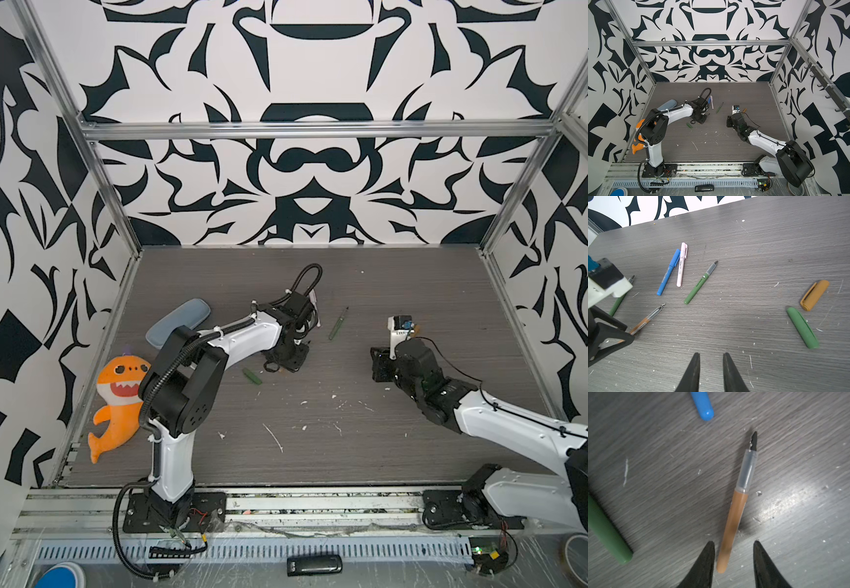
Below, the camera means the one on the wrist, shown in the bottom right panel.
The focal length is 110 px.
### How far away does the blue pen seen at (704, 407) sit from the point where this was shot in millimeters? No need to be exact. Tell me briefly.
74 mm from the camera.

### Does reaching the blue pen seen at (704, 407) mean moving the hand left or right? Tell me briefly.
Left for the blue pen seen at (704, 407).

